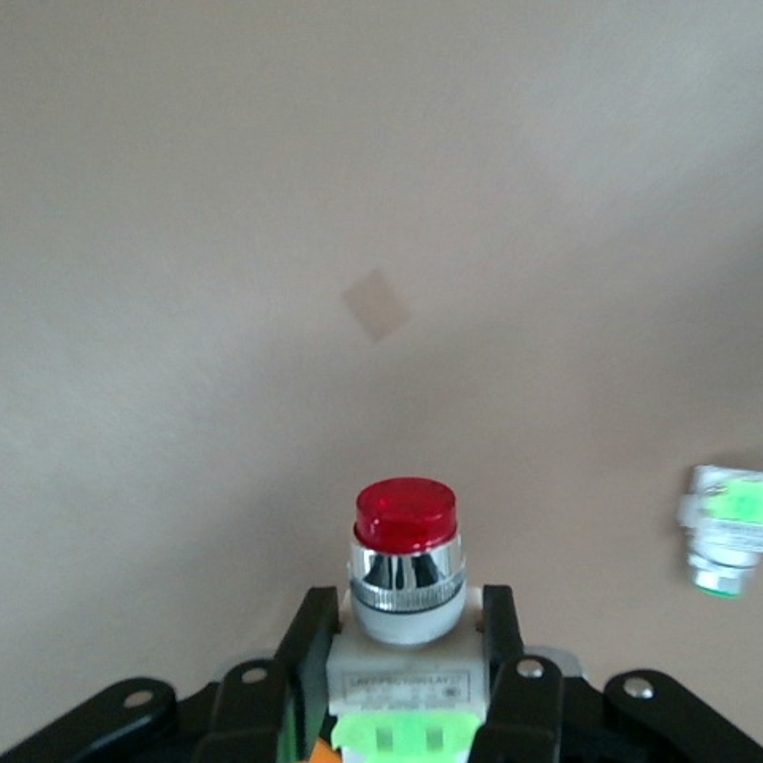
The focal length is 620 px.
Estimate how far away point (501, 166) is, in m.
0.287
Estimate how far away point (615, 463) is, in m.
0.318
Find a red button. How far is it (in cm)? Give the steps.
Location: (406, 512)
Edges: (358, 515), (455, 515)
Size in pixels = 455 − 358 = 97 px
True size ≈ 2.2 cm
Distance from the camera = focal length × true size ÷ size in pixels = 620 × 2.2 ÷ 97 = 14.1 cm
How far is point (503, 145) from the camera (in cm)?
28.5
